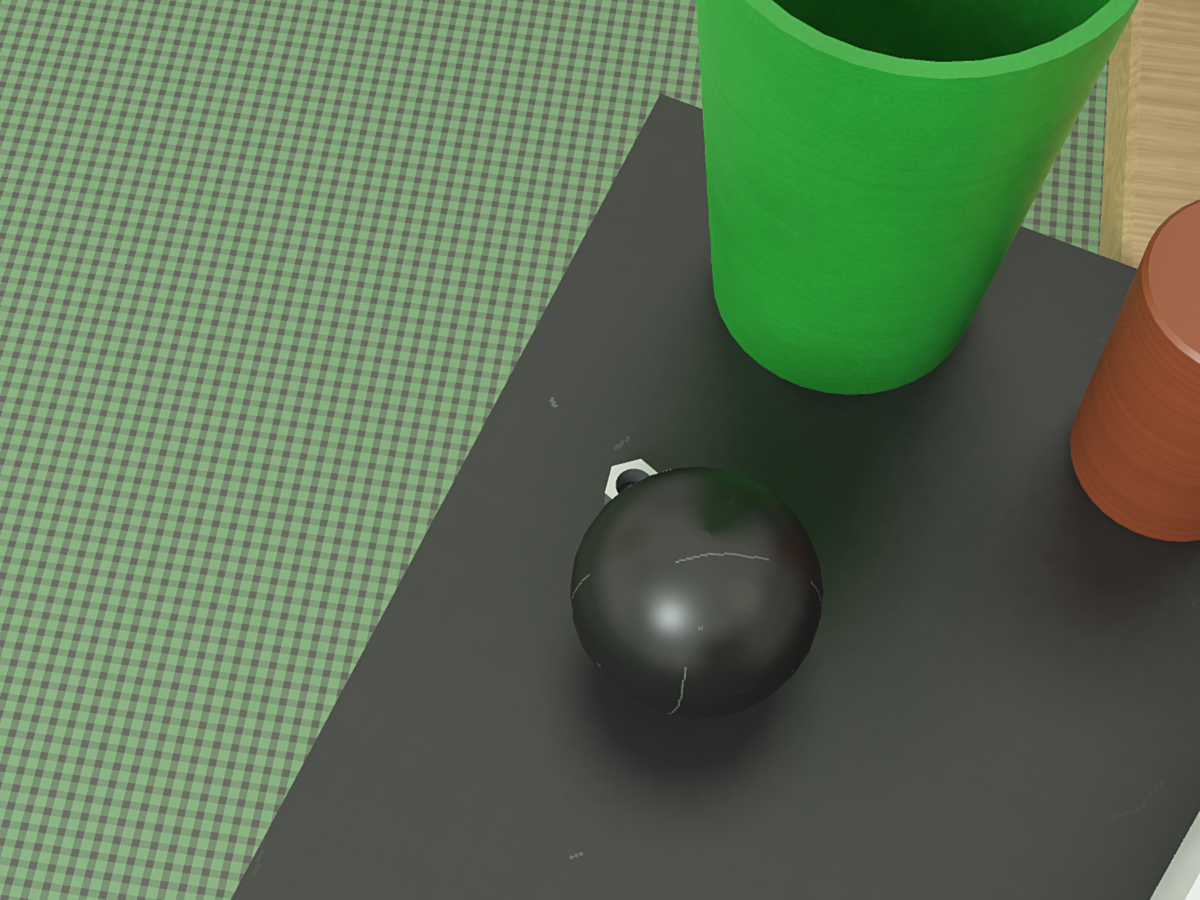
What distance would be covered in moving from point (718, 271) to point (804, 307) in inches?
1.06

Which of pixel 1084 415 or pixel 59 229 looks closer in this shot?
pixel 1084 415

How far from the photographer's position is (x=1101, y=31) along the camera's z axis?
0.336m

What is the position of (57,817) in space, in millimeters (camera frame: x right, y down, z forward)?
(-241, 163, 1021)

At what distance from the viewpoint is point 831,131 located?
1.153 feet

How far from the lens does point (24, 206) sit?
1174 millimetres

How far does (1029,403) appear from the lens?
0.435 m

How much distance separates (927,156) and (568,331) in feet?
0.349

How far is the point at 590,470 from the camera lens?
426 millimetres

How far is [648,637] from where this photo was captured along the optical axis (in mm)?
372

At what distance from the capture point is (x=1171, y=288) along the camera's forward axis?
376 millimetres

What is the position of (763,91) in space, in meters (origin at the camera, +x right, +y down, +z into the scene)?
(0.025, -0.055, 0.354)

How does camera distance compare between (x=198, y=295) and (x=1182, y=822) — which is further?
(x=198, y=295)

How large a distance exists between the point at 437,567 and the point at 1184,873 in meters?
0.143

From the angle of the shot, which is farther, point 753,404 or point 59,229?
point 59,229

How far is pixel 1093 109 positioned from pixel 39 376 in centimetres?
56.2

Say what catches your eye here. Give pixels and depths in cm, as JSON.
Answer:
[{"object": "ball", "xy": [696, 593], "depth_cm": 37.0}]

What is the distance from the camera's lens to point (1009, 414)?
1.422 ft
